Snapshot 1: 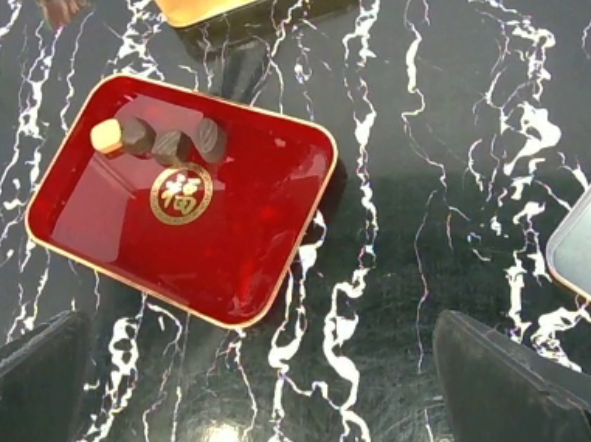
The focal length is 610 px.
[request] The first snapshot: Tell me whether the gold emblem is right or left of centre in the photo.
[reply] Left
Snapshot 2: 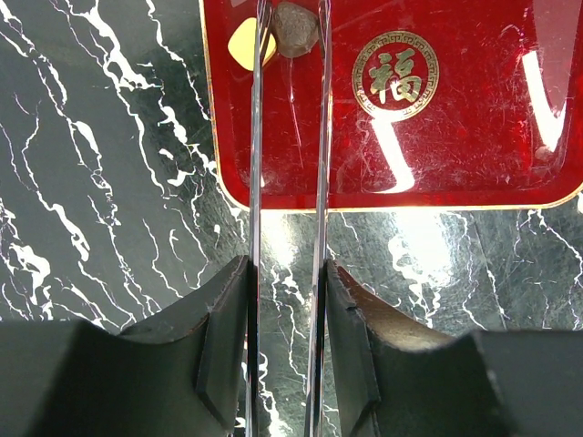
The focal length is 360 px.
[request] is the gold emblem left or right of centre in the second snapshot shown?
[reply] Right
